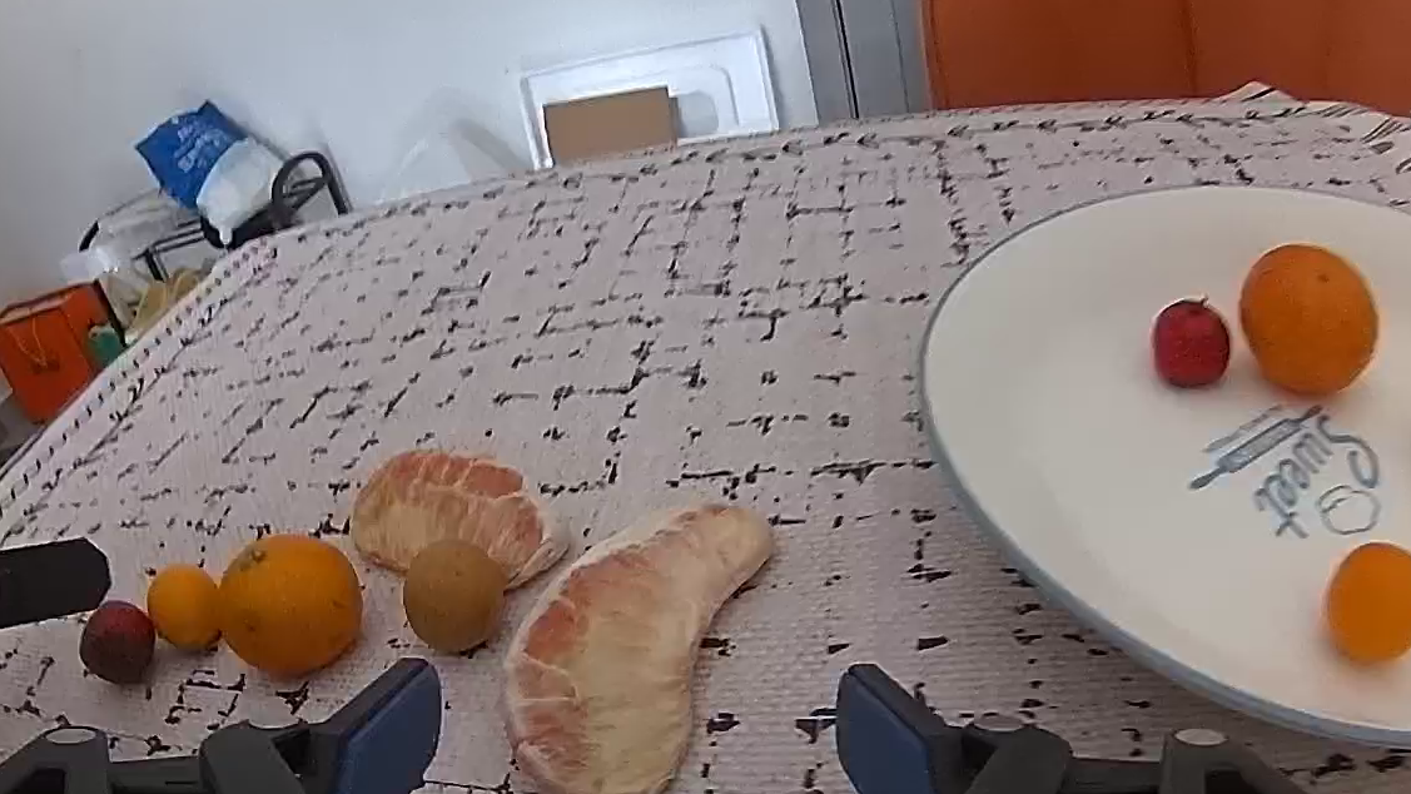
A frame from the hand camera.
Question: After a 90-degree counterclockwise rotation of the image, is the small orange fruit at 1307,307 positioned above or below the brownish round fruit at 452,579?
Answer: Above

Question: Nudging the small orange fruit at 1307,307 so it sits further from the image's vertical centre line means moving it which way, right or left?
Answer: Right

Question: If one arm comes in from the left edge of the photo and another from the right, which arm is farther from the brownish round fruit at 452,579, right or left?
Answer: Right

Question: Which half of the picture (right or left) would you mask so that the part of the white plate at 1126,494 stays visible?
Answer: Left

